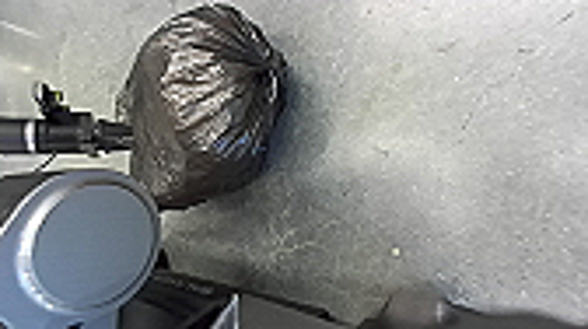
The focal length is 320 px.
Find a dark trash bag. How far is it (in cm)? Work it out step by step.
Pixel: (201, 99)
Edges: (142, 51), (261, 170)
Apparent size = sqrt((261 - 142)^2 + (170 - 51)^2) = 168 px
Real size ≈ 23.0 cm
Distance = focal length * real size / apparent size = 320 * 23.0 / 168 = 43.8 cm
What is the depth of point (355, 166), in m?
0.46
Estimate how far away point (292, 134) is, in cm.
51.7
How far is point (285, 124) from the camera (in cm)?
52.5
